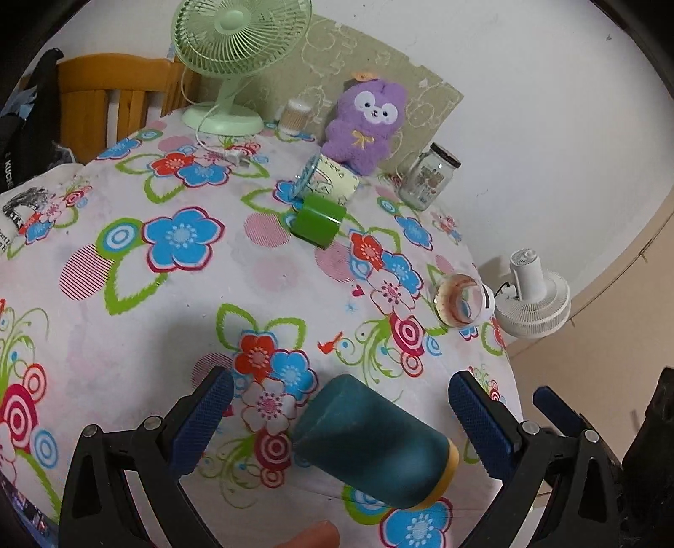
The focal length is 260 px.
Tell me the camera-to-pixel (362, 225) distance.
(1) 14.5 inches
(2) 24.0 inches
1
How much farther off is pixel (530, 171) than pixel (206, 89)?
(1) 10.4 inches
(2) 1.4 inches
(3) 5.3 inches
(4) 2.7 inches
3
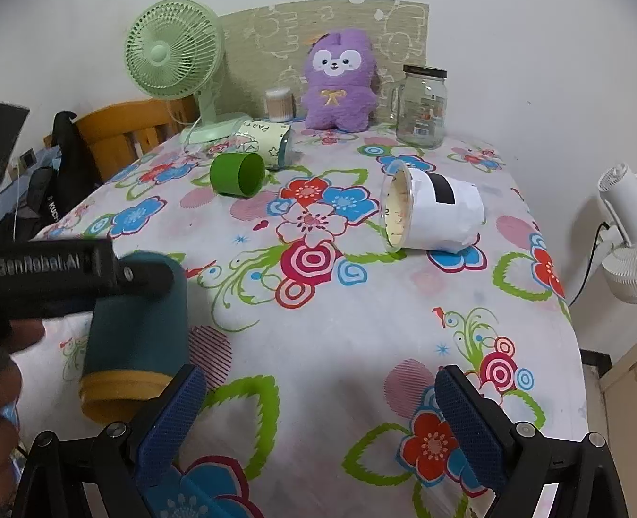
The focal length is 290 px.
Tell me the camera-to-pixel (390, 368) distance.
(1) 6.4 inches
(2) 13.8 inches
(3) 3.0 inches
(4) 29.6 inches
1
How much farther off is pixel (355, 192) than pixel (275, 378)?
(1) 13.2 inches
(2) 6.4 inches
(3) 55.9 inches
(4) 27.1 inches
2
